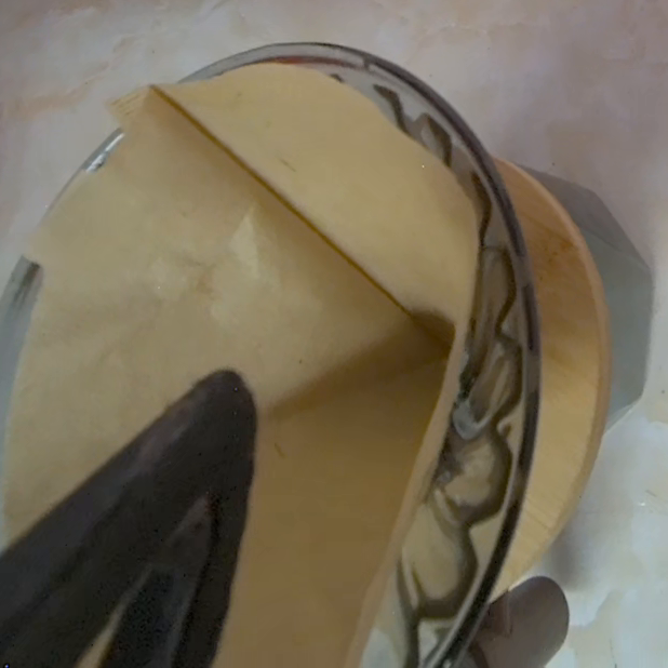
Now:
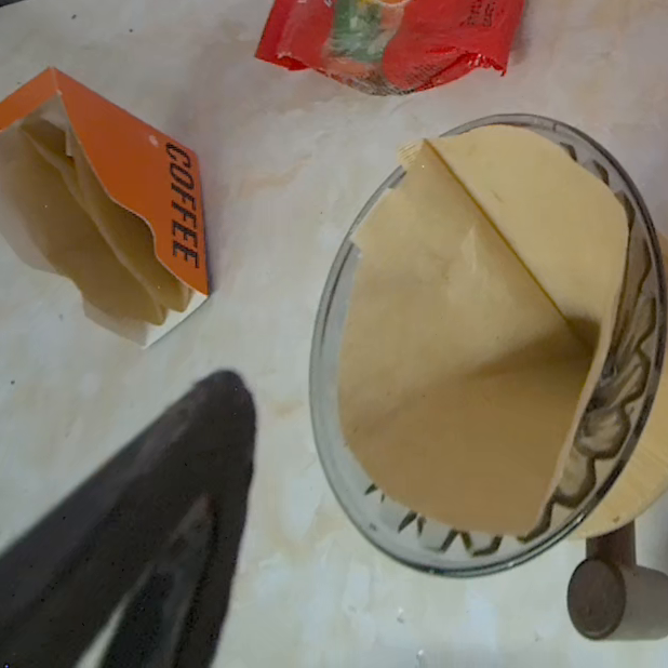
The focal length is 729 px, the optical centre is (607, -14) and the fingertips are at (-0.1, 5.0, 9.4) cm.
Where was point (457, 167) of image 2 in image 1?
[215, 124]
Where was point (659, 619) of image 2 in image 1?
[542, 651]
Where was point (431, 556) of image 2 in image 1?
out of view
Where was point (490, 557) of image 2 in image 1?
out of view
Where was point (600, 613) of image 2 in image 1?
out of view
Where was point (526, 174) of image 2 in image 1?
[327, 133]
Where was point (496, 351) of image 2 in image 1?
[301, 379]
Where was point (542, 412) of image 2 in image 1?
[381, 448]
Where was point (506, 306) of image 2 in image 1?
[312, 315]
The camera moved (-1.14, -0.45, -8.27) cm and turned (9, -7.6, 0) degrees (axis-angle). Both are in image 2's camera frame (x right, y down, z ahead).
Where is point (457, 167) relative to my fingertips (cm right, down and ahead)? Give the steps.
In image 1: (215, 124)
Lens distortion: small
With the camera's turn undone = (215, 124) rotated by (-9, 7.6, 0) degrees = (319, 235)
Parallax in x = 319 - 457 = -138 px
Pixels from centre = 319 - 607 = -288 px
Depth = (focal length * move right - pixels from centre * move ahead) / parallax = (729 * (-1.14) - (-288) * (-8.27)) / (-138) = (-831.06 - 2381.76) / (-138) = -3212.82 / (-138) = 23.3 cm
Right of the camera ~ -4.8 cm
Down from the camera ~ 5.4 cm
From the fingertips = (right, down, depth) - fingertips = (-4.8, 5.4, 23.3) - (-0.1, 5.0, 9.4) = (-4.7, 0.4, 13.9) cm
If I closed now, would that point be between the fingertips? no
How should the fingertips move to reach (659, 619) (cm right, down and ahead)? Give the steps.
In image 1: (542, 651)
Lens distortion: small
With the camera's turn undone = (542, 651) rotated by (-9, 7.6, 0) degrees = (636, 895)
Parallax in y = 895 - 619 = 276 px
Pixels from centre = 895 - (-14) = 909 px
Depth = (focal length * move down - pixels from centre * move ahead) / parallax = (729 * (-0.45) - 909 * (-8.27)) / 276 = (-328.05 - (-7517.43)) / 276 = 7189.38 / 276 = 26.0 cm
Right of the camera ~ 1.9 cm
Down from the camera ~ 21.2 cm
From the fingertips = (right, down, depth) - fingertips = (1.9, 21.2, 26.0) - (-0.1, 5.0, 9.4) = (2.0, 16.2, 16.6) cm
If I closed now, would that point be between the fingertips? no
